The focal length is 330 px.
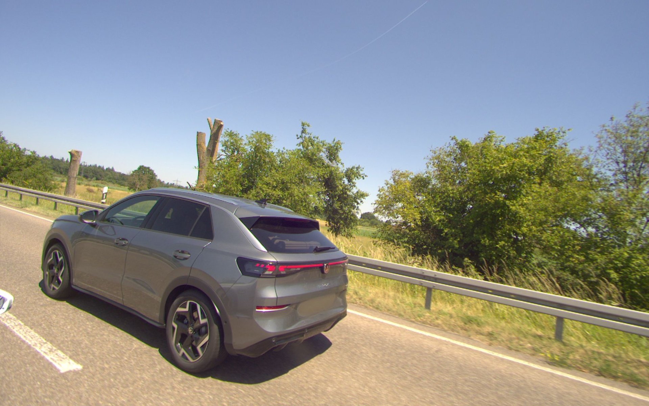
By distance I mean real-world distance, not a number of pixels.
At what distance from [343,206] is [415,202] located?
487 inches

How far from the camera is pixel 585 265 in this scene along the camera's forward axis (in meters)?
7.96

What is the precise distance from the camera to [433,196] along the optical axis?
16893 mm

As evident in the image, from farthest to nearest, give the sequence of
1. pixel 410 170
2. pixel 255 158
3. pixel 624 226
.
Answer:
pixel 410 170, pixel 255 158, pixel 624 226

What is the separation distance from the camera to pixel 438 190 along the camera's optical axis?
663 inches

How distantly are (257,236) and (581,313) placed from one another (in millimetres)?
4960

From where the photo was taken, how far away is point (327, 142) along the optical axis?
24.9 m

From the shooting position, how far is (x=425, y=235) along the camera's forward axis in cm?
1521

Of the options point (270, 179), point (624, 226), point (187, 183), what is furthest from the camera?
point (187, 183)

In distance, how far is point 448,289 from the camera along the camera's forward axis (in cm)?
584

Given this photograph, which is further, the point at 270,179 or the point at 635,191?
the point at 270,179

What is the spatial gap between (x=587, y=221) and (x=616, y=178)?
116cm

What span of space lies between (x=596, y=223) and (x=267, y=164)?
14075 mm

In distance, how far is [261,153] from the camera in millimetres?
17516

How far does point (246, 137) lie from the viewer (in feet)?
53.4

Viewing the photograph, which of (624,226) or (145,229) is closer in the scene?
(145,229)

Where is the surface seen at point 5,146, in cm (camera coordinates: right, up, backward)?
(-3231, 640, -3368)

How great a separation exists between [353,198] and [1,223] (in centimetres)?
2032

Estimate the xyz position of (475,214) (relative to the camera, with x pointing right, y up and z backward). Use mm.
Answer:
(5784, -86, -12895)

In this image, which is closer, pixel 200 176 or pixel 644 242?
pixel 644 242

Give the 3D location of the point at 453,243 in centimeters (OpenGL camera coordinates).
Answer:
(484, -113, -1267)

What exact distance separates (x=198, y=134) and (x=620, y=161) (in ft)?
59.8

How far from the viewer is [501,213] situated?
11976 mm
